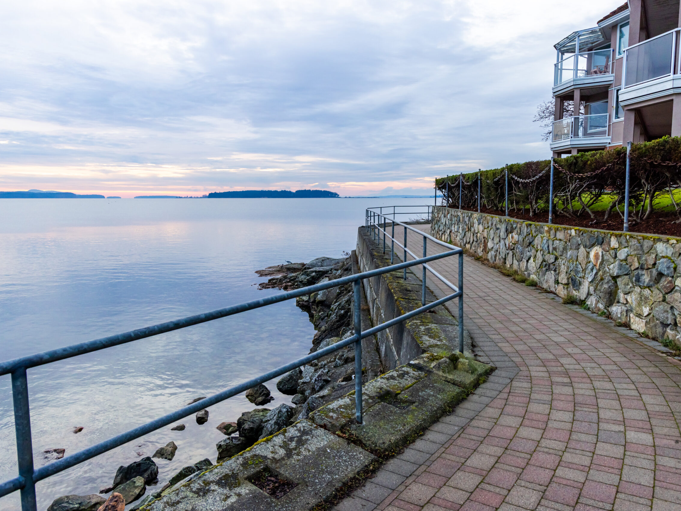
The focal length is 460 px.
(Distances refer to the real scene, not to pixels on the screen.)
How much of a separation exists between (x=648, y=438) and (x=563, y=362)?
63.5 inches

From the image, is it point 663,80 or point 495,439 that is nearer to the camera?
point 495,439

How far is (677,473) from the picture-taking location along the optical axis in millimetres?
2717

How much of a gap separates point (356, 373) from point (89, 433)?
1049 cm

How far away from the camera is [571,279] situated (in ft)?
25.8

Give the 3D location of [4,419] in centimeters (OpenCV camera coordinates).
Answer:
(-931, 455, 1280)

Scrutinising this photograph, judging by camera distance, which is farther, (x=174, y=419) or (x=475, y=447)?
(x=475, y=447)

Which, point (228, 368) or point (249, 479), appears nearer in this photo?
point (249, 479)

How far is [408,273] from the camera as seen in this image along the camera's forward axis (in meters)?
9.48

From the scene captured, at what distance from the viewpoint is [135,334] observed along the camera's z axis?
1920 mm

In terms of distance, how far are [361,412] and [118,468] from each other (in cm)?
727

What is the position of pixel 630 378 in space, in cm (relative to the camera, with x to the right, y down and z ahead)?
(268, 114, 428)

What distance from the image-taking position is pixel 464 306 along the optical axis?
760 cm

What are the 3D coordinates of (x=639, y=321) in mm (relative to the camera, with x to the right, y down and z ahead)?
(3813, 837, 5892)

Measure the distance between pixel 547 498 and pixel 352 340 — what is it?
145 centimetres

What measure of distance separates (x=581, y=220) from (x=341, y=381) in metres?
6.04

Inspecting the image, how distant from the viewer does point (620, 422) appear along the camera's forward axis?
11.1 ft

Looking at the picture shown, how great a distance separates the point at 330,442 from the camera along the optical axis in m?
3.01

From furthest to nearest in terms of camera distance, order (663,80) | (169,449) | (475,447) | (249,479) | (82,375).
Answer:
1. (82,375)
2. (663,80)
3. (169,449)
4. (475,447)
5. (249,479)

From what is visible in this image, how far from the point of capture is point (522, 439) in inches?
124

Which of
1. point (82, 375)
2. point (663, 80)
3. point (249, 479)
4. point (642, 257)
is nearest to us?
point (249, 479)

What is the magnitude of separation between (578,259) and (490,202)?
8.82m

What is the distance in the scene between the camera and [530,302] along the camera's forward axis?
25.6ft
